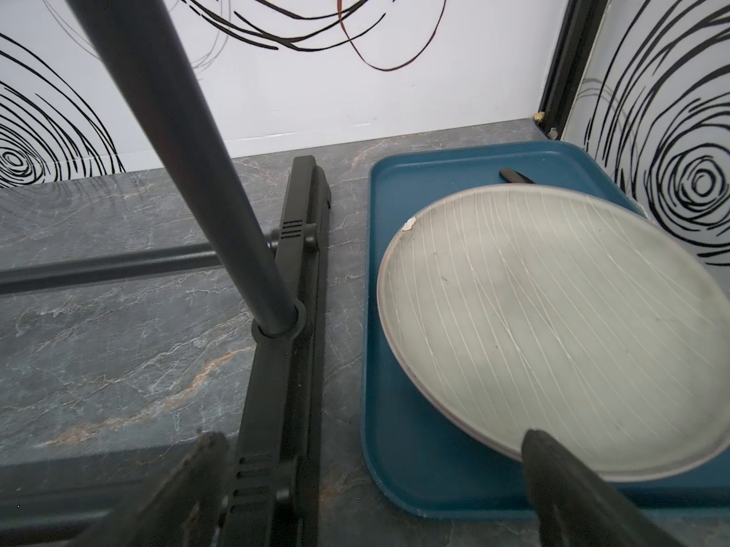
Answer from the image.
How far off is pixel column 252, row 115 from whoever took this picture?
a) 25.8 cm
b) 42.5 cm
b
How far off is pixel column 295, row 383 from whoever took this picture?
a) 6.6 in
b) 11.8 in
a
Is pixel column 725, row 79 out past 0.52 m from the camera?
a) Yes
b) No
b
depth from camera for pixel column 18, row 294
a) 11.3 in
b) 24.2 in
a
